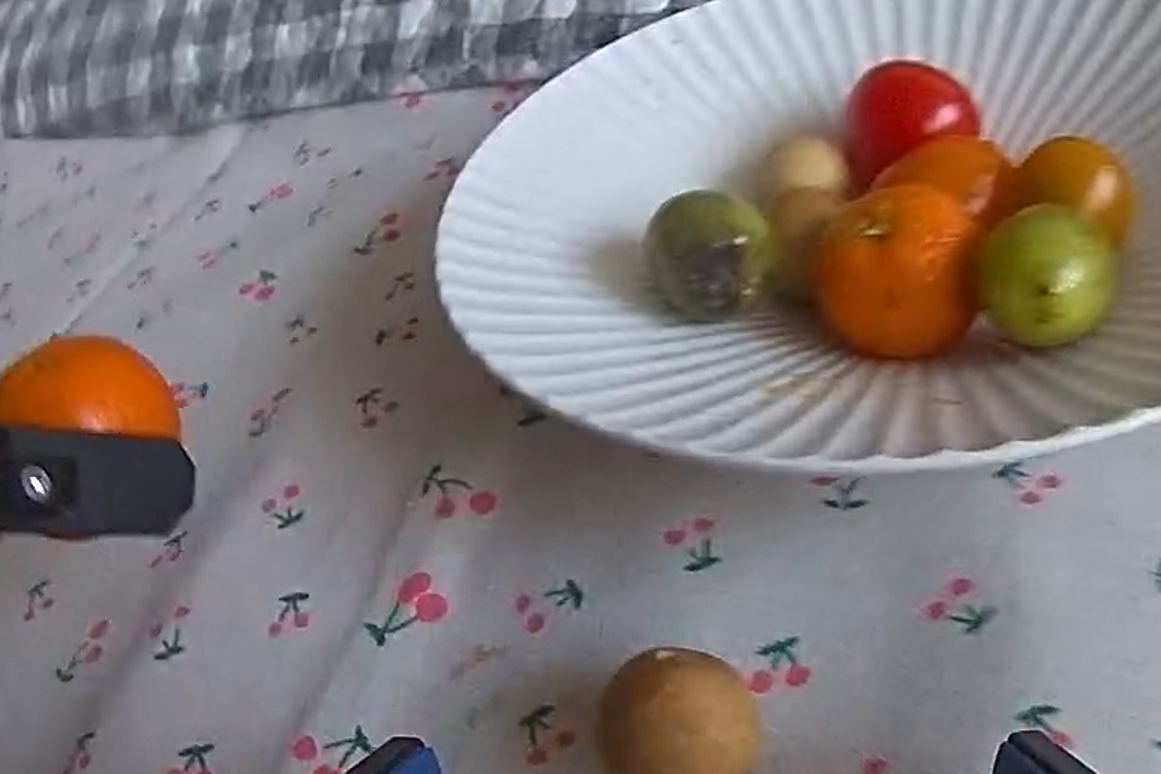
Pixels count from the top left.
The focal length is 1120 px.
Which would be the incorrect pick if the instruction was 'take the one on the left in this view', the orange at 888,270 or the small brown kiwi-like fruit at 681,717?
The orange.

Would it be wrong to say the red tomato at 906,101 is in the right half of the picture?
No.

From the camera's view, would pushing the small brown kiwi-like fruit at 681,717 on its right side make it slide toward the red tomato at 906,101?
No.

A robot reported the small brown kiwi-like fruit at 681,717 as the more distant object compared with the red tomato at 906,101. Was that report accurate?
No.

If this photo were converted to a disparity image with closer points shown lighter, which would be lighter, the small brown kiwi-like fruit at 681,717 or the red tomato at 906,101?
The small brown kiwi-like fruit.

If this photo were rotated 180 degrees, which would then sit nearer the top edge, the red tomato at 906,101 or the orange at 888,270?
The orange.

